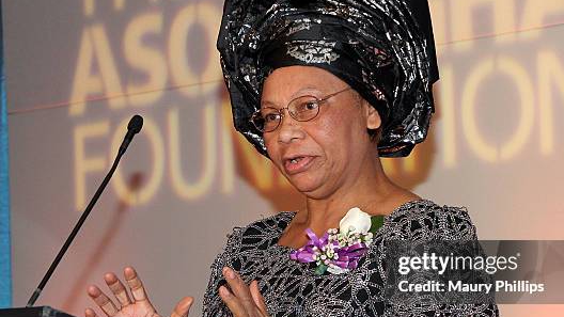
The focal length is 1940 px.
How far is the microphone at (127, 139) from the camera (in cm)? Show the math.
Edges: (140, 116), (33, 304)
Physical size across the line of sight ≈ 31.5 cm
Size in pixels = √((140 − 33)² + (304 − 116)²) = 216 px
Distance from the camera = focal length × physical size / size in pixels = 1940 × 31.5 / 216 = 282.9 cm
